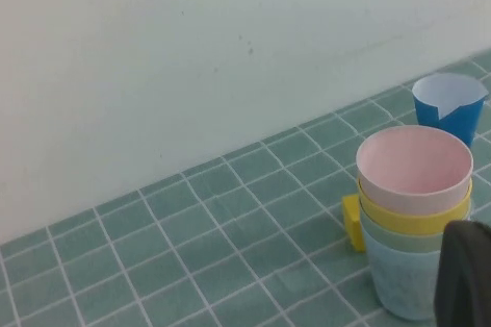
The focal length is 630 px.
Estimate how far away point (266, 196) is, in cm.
64.0
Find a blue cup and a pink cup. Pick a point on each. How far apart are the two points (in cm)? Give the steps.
Blue cup: pixel (449, 99), depth ≈ 52.7 cm
Pink cup: pixel (415, 169), depth ≈ 47.4 cm
Offset in the image plane ≈ 6.7 cm
Depth offset = 52.7 - 47.4 = 5.3 cm
Distance = √(offset in the image plane² + depth offset²) = √(6.7² + 5.3²) = 8.5 cm
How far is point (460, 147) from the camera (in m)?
0.445
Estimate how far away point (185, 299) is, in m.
0.540
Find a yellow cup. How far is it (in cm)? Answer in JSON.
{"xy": [398, 223], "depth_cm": 42.9}
